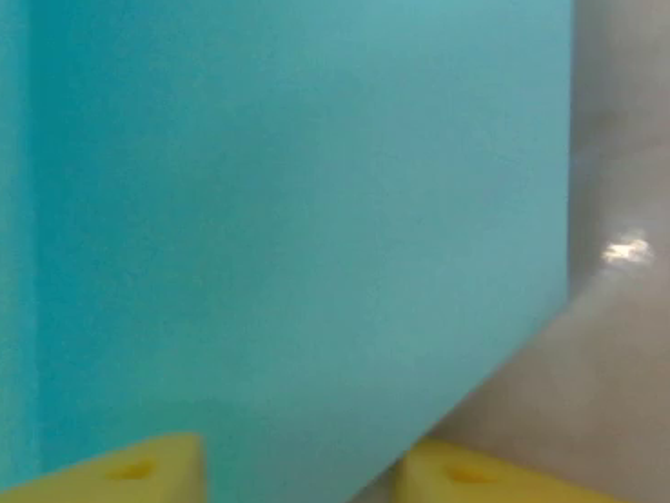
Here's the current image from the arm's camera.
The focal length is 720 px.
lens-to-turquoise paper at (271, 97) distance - 9 cm.
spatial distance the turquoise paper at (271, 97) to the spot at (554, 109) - 4 cm.
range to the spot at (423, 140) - 9 cm.
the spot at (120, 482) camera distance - 8 cm.
